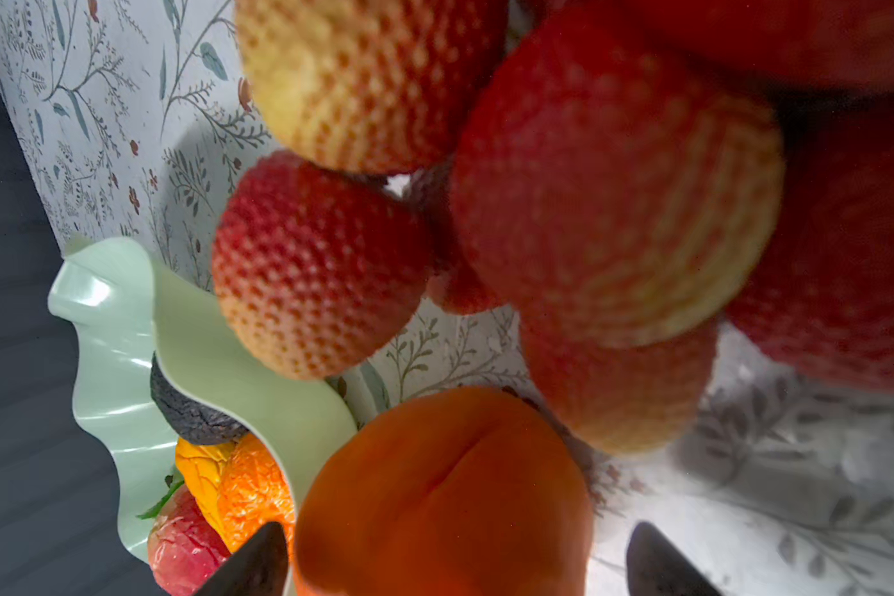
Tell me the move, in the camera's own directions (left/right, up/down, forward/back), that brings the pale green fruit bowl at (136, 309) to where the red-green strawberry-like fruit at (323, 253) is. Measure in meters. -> 0.133 m to the right, 0.010 m up, 0.141 m back
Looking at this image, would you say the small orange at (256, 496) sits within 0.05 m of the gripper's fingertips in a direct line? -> no
